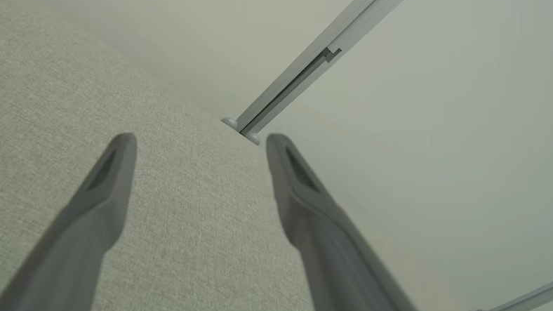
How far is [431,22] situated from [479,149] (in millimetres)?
353

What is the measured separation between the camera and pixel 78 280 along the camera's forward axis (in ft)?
0.208

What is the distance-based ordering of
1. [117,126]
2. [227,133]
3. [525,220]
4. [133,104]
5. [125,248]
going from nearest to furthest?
[125,248] → [117,126] → [133,104] → [227,133] → [525,220]

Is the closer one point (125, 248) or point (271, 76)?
point (125, 248)

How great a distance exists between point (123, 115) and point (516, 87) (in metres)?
0.813

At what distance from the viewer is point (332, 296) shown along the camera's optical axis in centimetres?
6.9

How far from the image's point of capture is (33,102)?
0.232 m

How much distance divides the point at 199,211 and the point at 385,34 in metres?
0.564

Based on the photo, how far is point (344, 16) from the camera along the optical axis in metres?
0.664

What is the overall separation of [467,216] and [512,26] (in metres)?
0.517

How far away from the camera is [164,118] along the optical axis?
352mm

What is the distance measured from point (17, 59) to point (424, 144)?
32.73 inches

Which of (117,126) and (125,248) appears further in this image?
(117,126)

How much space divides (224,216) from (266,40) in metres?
0.458

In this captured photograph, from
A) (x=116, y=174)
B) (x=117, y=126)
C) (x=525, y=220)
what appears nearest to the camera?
(x=116, y=174)

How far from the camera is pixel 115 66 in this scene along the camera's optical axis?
36.0 centimetres

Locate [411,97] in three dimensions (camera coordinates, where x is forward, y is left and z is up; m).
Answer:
(0.785, -0.285, 0.127)

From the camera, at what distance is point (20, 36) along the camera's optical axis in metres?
0.270

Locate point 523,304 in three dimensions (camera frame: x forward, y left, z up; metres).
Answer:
(1.271, -0.784, -0.473)

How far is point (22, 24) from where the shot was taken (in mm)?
284

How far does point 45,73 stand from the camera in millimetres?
261

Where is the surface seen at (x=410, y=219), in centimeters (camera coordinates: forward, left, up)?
(101.7, -35.1, -16.8)

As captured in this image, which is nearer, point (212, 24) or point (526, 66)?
point (212, 24)
